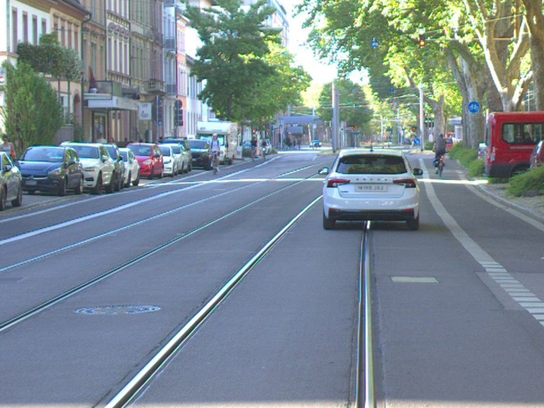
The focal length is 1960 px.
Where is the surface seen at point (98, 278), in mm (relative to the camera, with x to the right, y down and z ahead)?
(-2017, 859, 22957)

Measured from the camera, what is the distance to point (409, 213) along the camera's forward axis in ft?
110

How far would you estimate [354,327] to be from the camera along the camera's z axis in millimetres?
16284

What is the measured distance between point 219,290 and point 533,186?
36.4 meters

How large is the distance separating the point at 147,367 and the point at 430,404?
108 inches

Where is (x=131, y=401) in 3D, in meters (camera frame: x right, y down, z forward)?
(-0.82, 1.15, 11.57)

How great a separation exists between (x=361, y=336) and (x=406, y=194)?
18.2m

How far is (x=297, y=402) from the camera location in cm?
1172

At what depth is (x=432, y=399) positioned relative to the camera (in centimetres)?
1167

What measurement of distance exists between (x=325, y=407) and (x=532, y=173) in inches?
2073

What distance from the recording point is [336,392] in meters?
12.0

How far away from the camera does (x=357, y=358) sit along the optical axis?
1393 centimetres

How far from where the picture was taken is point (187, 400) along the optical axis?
11.8m

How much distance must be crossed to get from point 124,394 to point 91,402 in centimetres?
55

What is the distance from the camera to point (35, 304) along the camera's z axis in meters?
19.2

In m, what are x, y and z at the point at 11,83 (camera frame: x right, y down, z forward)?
(-10.22, -4.72, 77.45)

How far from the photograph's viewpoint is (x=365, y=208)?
110 feet
